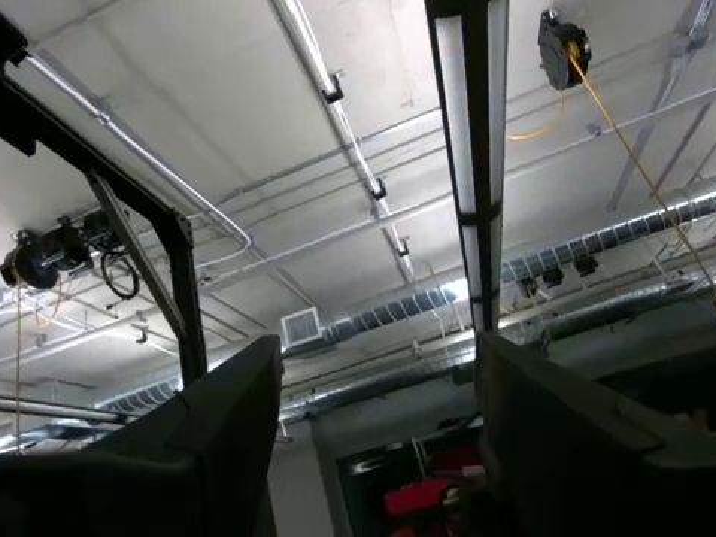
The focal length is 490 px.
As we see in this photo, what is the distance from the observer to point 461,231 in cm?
225.1

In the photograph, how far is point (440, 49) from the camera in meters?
1.271

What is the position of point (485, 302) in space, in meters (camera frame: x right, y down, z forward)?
(0.769, 0.204, 2.971)

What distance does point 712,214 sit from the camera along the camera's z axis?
4.227 m

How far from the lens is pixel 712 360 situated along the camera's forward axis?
15.020 ft

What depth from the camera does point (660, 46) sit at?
2.696 m

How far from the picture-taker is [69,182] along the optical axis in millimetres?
2300

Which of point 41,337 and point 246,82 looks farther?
point 41,337

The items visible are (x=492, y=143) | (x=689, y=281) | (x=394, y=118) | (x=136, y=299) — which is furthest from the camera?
(x=689, y=281)

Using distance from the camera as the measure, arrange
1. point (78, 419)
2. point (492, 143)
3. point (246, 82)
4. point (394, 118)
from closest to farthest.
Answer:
1. point (492, 143)
2. point (246, 82)
3. point (394, 118)
4. point (78, 419)

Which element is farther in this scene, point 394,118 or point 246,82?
point 394,118

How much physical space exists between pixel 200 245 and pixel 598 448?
3129 millimetres

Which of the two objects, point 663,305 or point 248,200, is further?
point 663,305

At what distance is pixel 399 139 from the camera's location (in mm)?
2674

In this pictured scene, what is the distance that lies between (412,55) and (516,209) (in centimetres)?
182.0

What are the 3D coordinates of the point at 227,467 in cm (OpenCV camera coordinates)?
(-1.9, 2.9, 6.8)

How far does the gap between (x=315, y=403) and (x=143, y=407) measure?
6.516 ft

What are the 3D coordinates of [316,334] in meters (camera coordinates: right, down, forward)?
(-0.348, 0.555, 4.023)

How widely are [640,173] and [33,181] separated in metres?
3.982

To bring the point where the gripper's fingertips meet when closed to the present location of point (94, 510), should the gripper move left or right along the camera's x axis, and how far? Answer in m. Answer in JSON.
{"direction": "left", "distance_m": 0.025}

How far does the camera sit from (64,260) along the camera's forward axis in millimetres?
2508

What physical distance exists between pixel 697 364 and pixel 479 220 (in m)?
3.774

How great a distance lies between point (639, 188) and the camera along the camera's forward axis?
394.5 centimetres

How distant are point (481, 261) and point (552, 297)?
2.981m

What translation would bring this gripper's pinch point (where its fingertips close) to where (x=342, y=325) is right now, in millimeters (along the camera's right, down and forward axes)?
(-147, 482, 4096)

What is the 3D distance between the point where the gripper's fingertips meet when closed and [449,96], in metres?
1.445

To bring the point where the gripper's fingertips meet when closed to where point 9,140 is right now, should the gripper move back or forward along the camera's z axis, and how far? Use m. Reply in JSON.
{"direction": "forward", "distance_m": 0.447}
